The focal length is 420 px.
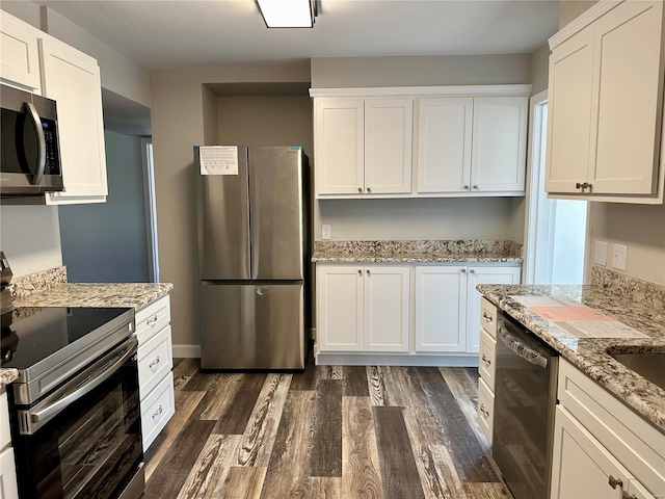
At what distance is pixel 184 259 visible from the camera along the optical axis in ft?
12.3

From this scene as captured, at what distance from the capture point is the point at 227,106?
4098mm

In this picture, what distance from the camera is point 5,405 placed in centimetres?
130

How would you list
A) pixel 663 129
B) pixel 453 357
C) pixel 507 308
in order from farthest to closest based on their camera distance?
pixel 453 357 > pixel 507 308 > pixel 663 129

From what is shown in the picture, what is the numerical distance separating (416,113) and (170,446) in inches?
114

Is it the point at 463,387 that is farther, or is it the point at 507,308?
the point at 463,387

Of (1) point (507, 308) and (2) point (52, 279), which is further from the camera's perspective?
(2) point (52, 279)

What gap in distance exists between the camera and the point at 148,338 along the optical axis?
2168 millimetres

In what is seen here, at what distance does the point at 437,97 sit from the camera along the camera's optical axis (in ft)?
10.9

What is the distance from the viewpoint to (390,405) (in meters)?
2.88

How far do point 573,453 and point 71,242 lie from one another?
5.25m

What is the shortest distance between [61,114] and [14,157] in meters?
0.46

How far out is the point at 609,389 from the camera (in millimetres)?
1173

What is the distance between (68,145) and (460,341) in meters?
3.00

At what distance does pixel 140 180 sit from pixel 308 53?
374cm

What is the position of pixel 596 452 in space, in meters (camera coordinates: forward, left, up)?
(1.25, -0.78, -0.60)

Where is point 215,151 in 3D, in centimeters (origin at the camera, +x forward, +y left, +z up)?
(326, 91, 76)

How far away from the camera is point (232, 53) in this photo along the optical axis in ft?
10.6

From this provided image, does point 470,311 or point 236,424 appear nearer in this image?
point 236,424

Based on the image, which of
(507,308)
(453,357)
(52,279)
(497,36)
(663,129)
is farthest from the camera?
(453,357)

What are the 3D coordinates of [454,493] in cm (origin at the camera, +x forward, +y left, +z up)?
(203, -59, -118)

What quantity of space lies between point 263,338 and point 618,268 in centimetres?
248

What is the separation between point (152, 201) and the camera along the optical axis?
19.9ft
